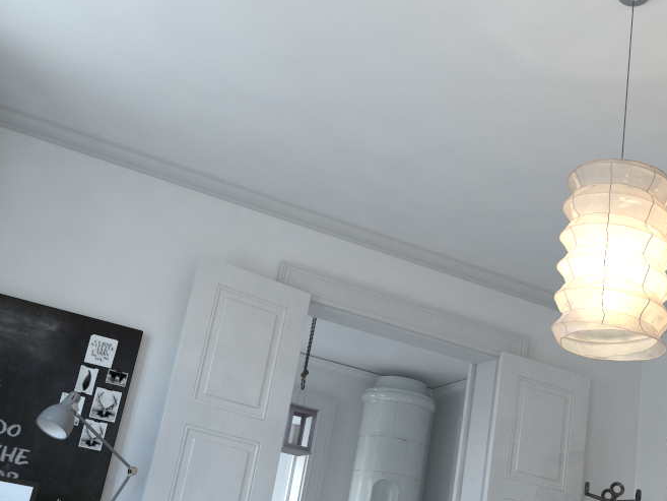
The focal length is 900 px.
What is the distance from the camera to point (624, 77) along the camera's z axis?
11.2 feet

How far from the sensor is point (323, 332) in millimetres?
7399

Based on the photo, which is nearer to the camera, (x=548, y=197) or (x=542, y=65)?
(x=542, y=65)

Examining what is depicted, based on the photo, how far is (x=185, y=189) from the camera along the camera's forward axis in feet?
16.3

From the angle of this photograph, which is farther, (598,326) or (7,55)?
(7,55)

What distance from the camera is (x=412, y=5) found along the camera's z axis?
10.7 ft

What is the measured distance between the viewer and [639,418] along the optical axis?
576 centimetres

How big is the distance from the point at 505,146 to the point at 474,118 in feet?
0.86

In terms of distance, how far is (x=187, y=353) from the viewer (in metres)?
4.54

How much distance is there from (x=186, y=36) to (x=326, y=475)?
5198mm

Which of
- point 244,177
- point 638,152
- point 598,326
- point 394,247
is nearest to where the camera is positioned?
point 598,326

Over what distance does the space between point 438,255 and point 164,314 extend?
1.66m

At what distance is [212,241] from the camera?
16.2ft

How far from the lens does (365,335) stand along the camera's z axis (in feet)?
23.9

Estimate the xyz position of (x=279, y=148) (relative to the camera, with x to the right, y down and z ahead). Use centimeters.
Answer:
(-26, -50, 449)

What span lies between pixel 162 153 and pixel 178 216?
0.35 metres

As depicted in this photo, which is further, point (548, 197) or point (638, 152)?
point (548, 197)

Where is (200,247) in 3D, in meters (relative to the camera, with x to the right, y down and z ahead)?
(-0.71, -0.01, 4.90)

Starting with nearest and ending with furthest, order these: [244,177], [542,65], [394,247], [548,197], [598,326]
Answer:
[598,326] → [542,65] → [548,197] → [244,177] → [394,247]

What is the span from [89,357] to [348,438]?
4.14m

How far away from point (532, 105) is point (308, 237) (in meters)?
1.84

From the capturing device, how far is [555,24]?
320 centimetres

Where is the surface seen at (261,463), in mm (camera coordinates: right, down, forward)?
(-368, 1092, 4612)
